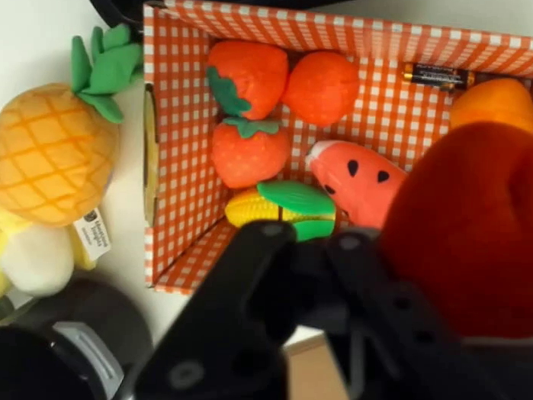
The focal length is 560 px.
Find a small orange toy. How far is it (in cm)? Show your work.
Location: (248, 153)
Edge pixels: (211, 150), (287, 158)
Apparent size = √((287 - 211)² + (158 - 150)²) = 76 px
True size ≈ 5.1 cm
Distance from the camera = focal length · true size / apparent size = 560 · 5.1 / 76 = 37.6 cm
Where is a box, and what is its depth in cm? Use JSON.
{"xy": [380, 123], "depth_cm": 39.7}
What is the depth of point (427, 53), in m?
0.329
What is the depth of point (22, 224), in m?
0.404
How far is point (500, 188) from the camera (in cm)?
12.2
